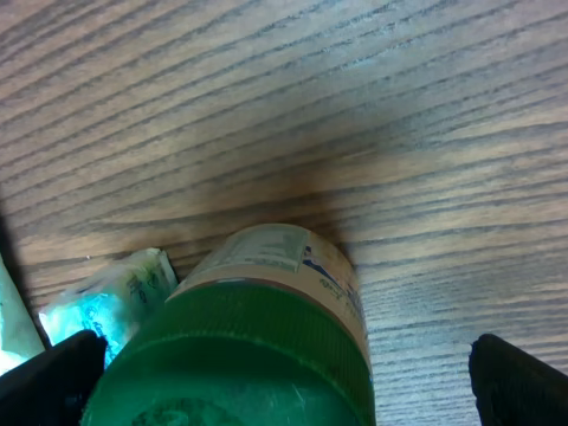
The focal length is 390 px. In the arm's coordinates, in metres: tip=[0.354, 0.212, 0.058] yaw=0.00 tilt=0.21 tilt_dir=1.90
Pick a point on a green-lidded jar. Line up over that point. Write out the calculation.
Green-lidded jar: at (245, 356)
Going straight down, the gripper lands at: (310, 260)
Gap right in the image ≈ -0.008 m
Gap up in the image ≈ 0.013 m, ignoring height (the point only appears below the landing spot because of the viewpoint)
Image right, in the arm's axes = (cos(yaw), sin(yaw)) = (cos(0.00), sin(0.00)) = (1.000, 0.000)
Image up, in the arm's axes = (-sin(yaw), cos(yaw)) = (0.000, 1.000)
Move = gap right × image right + gap up × image up = -0.008 × (1.000, 0.000) + 0.013 × (0.000, 1.000) = (-0.008, 0.013) m
New position = tip + move = (0.354, 0.212) + (-0.008, 0.013) = (0.346, 0.225) m
Distance to move = √((-0.008)² + 0.013²) = 0.015 m
Lined up already (within 0.02 m)? 0.015 < 0.02, so yes
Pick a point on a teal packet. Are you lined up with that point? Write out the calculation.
Teal packet: at (108, 305)
Going straight down, the gripper lands at: (310, 260)
Gap right in the image ≈ -0.060 m
Gap up in the image ≈ 0.000 m
Image right, in the arm's axes = (cos(yaw), sin(yaw)) = (cos(0.00), sin(0.00)) = (1.000, 0.000)
Image up, in the arm's axes = (-sin(yaw), cos(yaw)) = (0.000, 1.000)
Move = gap right × image right + gap up × image up = -0.060 × (1.000, 0.000) + 0.000 × (0.000, 1.000) = (-0.060, 0.000) m
New position = tip + move = (0.354, 0.212) + (-0.060, 0.000) = (0.294, 0.212) m
Distance to move = √((-0.060)² + 0.000²) = 0.060 m
Lined up (within 0.02 m)? 0.060 ≥ 0.02, so no
